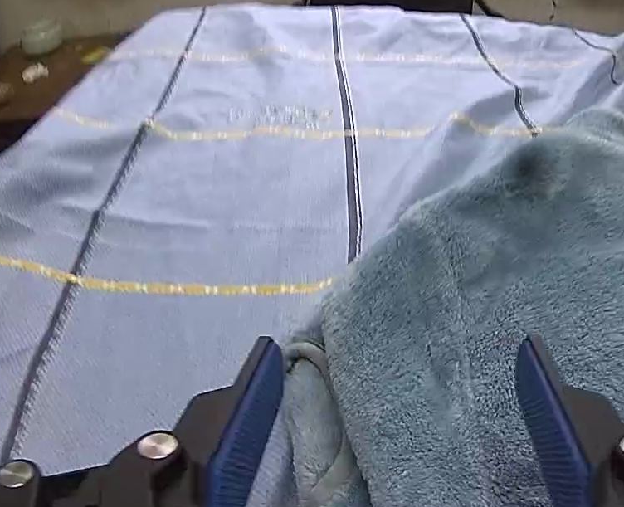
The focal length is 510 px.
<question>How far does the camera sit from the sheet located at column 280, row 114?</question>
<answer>40.2 centimeters.</answer>
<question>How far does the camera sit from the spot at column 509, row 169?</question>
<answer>19.1 centimeters.</answer>
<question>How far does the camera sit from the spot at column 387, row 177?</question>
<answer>33.6 centimeters.</answer>
